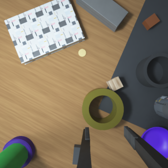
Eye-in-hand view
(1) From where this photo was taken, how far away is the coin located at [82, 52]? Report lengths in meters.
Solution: 0.357 m
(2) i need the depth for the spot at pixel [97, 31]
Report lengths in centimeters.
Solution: 35.8 cm
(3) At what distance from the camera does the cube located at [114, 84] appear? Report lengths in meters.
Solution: 0.323 m
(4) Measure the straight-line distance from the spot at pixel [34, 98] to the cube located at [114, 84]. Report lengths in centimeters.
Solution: 25.0 cm
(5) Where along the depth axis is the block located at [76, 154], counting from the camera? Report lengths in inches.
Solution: 13.4 in
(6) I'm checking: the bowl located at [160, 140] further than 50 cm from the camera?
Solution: no
